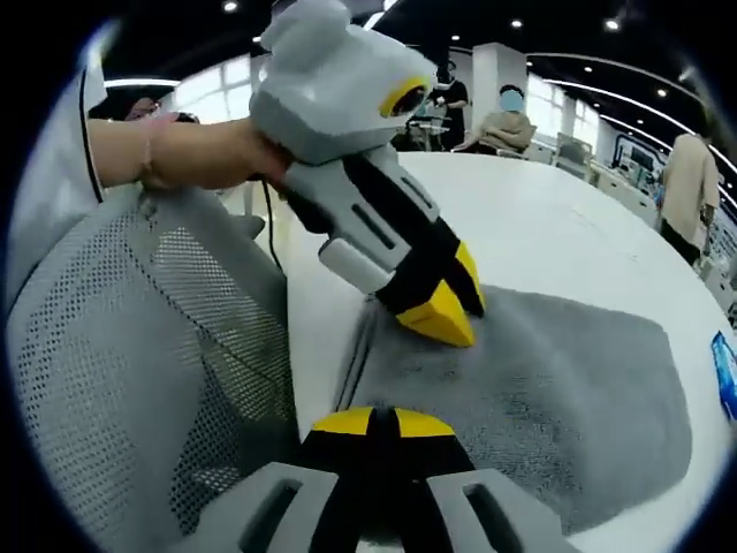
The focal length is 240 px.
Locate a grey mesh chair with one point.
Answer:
(138, 346)

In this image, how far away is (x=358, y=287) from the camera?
0.113 metres

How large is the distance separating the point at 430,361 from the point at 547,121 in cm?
542.9

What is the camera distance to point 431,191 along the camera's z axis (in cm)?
41.4

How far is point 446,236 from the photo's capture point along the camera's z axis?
141mm

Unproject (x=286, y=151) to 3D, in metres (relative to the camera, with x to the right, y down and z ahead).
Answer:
(-0.045, -0.068, 0.097)

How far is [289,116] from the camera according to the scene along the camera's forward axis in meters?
0.071

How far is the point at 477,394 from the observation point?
112 millimetres

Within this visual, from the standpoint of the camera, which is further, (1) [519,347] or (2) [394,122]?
(1) [519,347]

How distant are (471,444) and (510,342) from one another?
6.7 centimetres

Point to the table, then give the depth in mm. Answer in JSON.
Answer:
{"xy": [553, 219], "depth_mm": 352}

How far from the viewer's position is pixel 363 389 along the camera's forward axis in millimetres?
123

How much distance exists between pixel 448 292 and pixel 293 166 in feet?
0.322

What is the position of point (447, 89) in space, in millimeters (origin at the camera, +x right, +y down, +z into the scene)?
(606, -1793, 1520)

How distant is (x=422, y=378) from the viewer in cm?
12.3

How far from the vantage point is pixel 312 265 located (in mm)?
247

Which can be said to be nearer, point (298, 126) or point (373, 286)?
point (298, 126)

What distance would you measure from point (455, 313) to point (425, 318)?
0.056 feet

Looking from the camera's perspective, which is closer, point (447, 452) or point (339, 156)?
point (447, 452)

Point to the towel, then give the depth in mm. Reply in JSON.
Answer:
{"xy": [576, 380], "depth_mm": 100}
